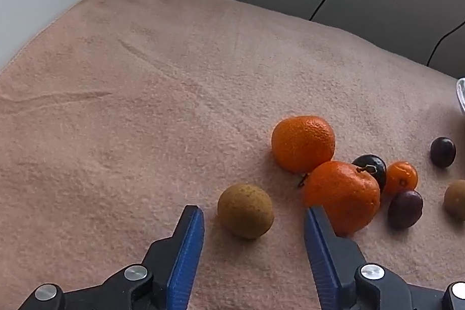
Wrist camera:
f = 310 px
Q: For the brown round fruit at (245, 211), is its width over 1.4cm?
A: Yes
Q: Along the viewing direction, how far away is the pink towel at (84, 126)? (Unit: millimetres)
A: 163mm
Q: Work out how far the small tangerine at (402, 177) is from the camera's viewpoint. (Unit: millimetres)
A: 178mm
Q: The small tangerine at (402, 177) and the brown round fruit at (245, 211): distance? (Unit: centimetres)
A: 10.7cm
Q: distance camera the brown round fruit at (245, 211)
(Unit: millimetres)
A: 133mm
